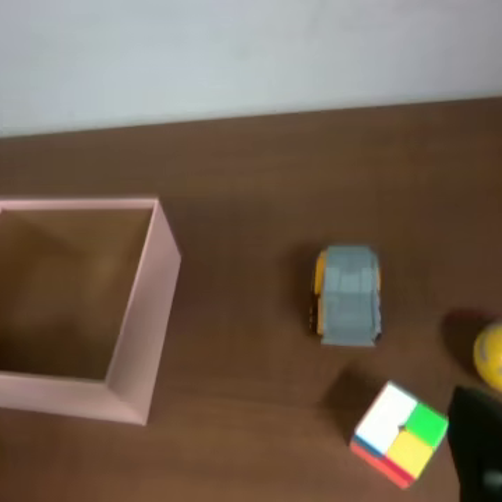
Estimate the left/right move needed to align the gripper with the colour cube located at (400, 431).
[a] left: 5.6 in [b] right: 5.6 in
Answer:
[b]
